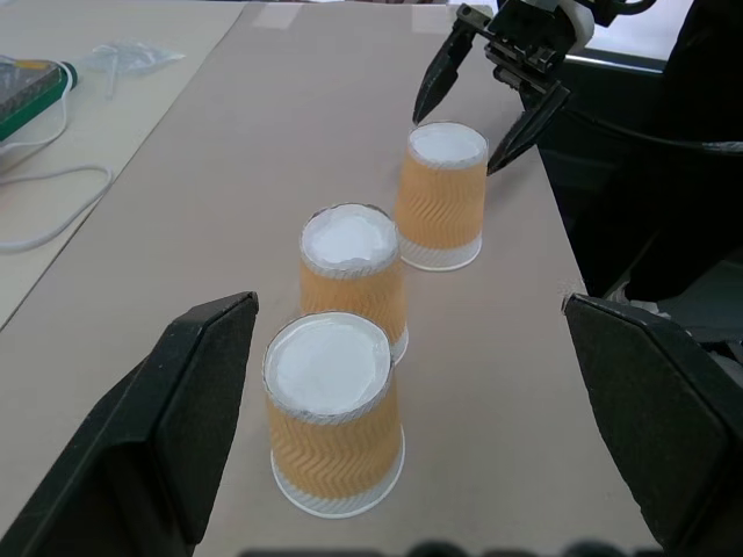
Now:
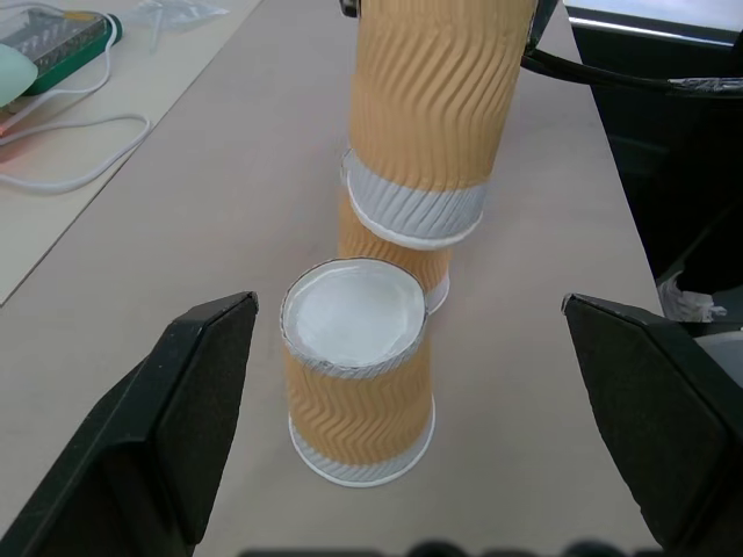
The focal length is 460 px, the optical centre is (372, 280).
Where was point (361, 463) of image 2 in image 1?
[340, 497]
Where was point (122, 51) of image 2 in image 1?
[78, 99]
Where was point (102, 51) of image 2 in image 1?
[58, 99]
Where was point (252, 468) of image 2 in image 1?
[237, 510]
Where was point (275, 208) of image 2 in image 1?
[242, 254]
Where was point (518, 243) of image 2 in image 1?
[470, 276]
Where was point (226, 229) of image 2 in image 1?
[196, 277]
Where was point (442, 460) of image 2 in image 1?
[414, 486]
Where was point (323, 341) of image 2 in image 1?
[301, 392]
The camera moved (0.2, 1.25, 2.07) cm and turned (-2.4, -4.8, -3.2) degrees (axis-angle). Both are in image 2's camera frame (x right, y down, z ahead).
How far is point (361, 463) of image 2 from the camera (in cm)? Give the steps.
Same point in image 1: (340, 497)
Lens distortion: small
Without the rotation = (340, 497) rotated by (2.4, 4.8, 3.2) degrees = (368, 472)
Disparity in y = 472 − 463 = 9 px, too small to triangulate
Depth by eye ≈ 18.1 cm
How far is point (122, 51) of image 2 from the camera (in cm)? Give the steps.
Same point in image 1: (78, 99)
Lens distortion: small
Without the rotation = (78, 99) rotated by (2.4, 4.8, 3.2) degrees = (136, 71)
Disparity in y = 71 − 51 = 20 px
Pixels from centre = 71 − 280 = -209 px
Depth = (focal length × move down − pixels from centre × move ahead) / disparity = (460 × 1.25 − (-209) × 2.07) / 20 = (575 − (-432.63)) / 20 = 1007.63 / 20 = 50.4 cm
